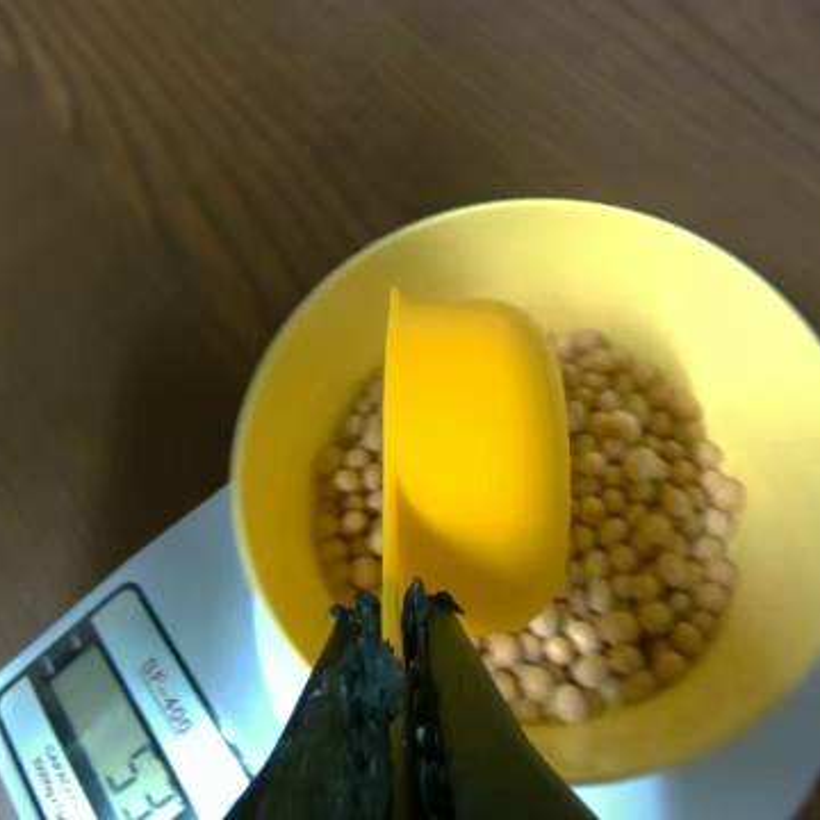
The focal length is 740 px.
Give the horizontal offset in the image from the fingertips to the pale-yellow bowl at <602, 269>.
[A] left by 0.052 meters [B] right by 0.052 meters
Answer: B
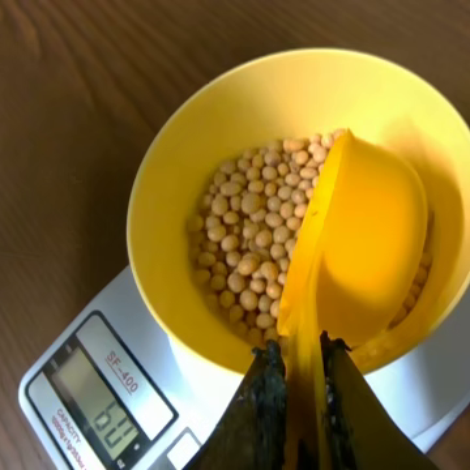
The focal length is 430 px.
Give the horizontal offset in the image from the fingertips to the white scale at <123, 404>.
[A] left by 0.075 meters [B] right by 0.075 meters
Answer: A
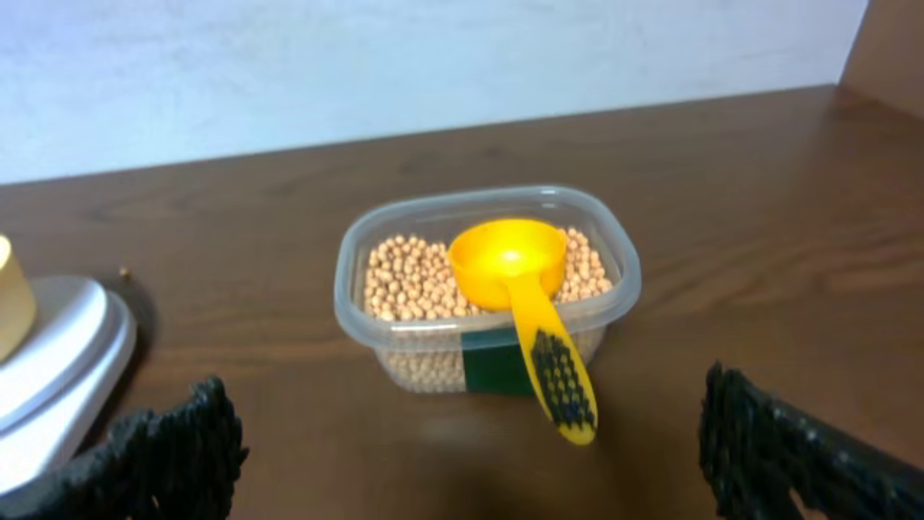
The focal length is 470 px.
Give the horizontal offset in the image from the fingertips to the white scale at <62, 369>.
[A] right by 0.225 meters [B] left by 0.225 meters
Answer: B
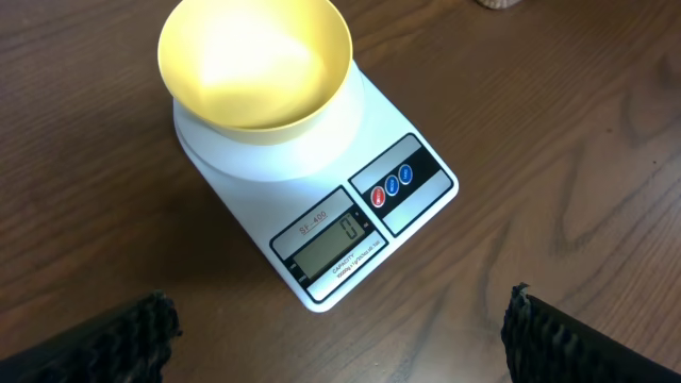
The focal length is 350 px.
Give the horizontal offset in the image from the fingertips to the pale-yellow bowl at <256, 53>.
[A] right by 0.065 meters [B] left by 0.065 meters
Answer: B
